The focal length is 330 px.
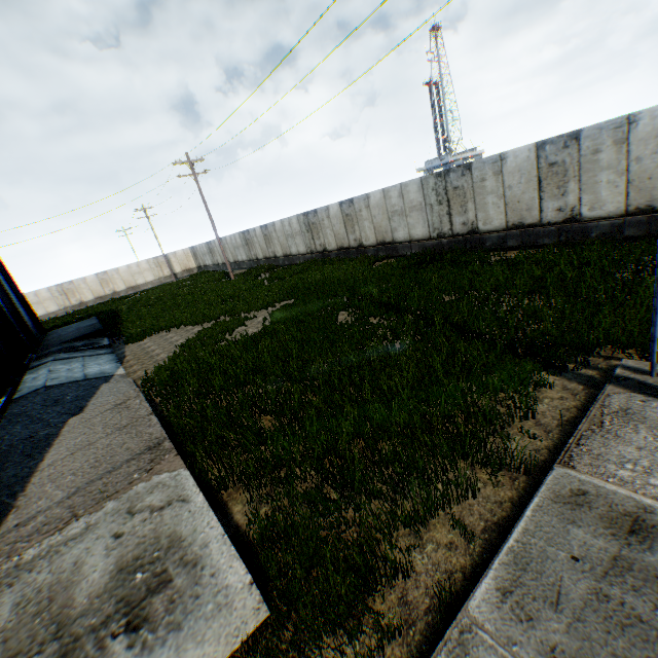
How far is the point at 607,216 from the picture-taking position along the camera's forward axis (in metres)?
10.9

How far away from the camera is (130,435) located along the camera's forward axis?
6.10 m

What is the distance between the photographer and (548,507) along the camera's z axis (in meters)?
3.37

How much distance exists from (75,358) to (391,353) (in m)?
14.5

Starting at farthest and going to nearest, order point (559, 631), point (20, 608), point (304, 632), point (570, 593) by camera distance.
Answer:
point (20, 608)
point (304, 632)
point (570, 593)
point (559, 631)

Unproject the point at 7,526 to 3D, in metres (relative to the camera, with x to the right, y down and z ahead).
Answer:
(-4.46, 2.75, 4.57)

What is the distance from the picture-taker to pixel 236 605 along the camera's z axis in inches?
114

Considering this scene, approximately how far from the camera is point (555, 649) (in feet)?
7.89

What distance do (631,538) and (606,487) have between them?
55 cm

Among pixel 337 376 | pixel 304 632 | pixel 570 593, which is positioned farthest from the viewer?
pixel 337 376

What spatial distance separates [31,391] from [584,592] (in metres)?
14.1

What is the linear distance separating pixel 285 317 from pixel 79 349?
11.1m

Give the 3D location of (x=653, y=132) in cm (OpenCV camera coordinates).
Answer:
(928, -563, 941)

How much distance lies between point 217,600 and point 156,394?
716 centimetres

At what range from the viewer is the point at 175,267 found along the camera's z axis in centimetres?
4625

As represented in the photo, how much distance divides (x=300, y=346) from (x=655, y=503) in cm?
702

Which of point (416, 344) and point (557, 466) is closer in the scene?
point (557, 466)

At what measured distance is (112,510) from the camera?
4312mm

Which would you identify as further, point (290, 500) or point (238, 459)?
point (238, 459)

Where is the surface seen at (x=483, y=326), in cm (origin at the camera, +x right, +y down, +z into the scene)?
(373, -6, 794)

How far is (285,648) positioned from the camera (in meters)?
2.91

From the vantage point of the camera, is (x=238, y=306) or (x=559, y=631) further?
(x=238, y=306)

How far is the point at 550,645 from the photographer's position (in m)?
2.43
